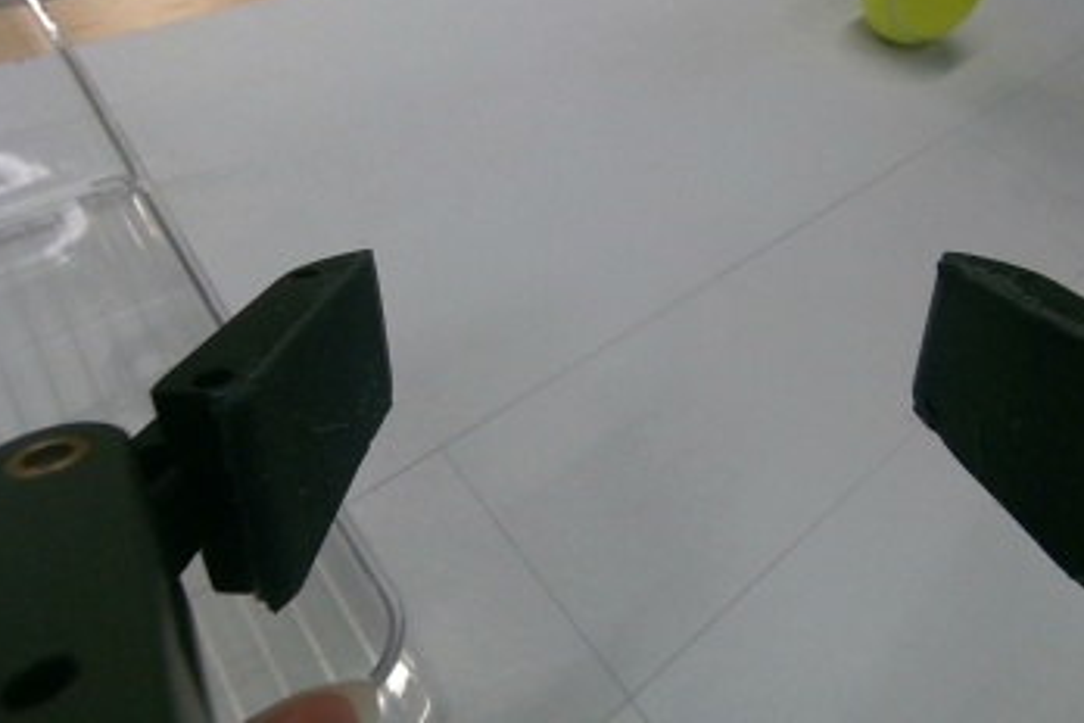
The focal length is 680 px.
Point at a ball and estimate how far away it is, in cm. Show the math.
Position in the image: (926, 4)
Opposite edges: (861, 10), (973, 10)
Size in pixels = 973 − 861 = 112 px
Actual size ≈ 5.8 cm
Distance from the camera = focal length × actual size / size in pixels = 680 × 5.8 / 112 = 35.2 cm
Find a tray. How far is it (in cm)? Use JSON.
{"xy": [45, 288], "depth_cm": 23.8}
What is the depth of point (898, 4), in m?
0.365
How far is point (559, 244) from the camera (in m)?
0.272
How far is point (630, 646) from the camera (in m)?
0.182
